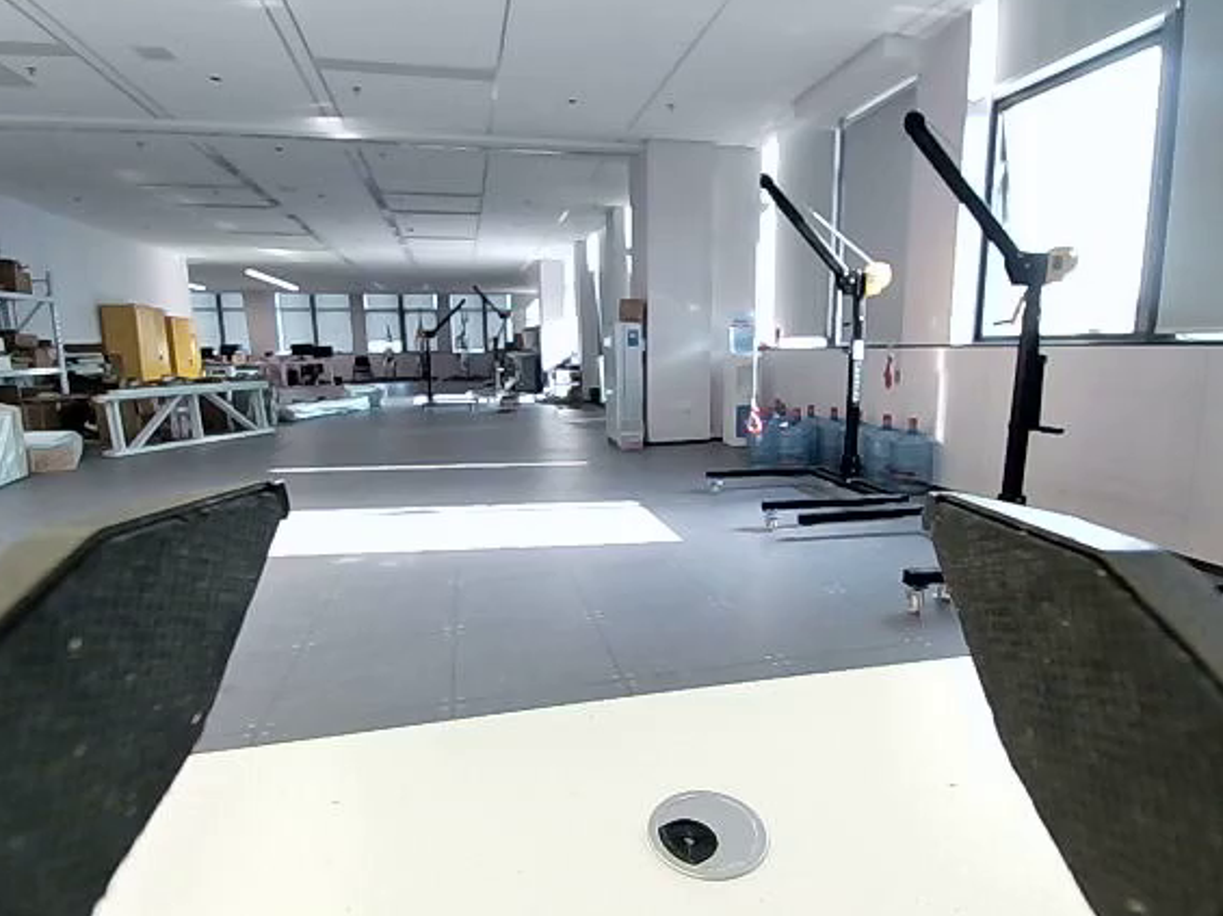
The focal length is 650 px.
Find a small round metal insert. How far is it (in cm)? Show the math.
Pixel: (704, 834)
Edges: (650, 835), (767, 835)
Apparent size = 767 − 650 = 117 px
Actual size ≈ 5.7 cm
Depth = focal length × actual size / apparent size = 650 × 5.7 / 117 = 31.7 cm
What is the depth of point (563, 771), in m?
0.375
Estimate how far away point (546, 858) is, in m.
0.312
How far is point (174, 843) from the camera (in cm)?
32.3
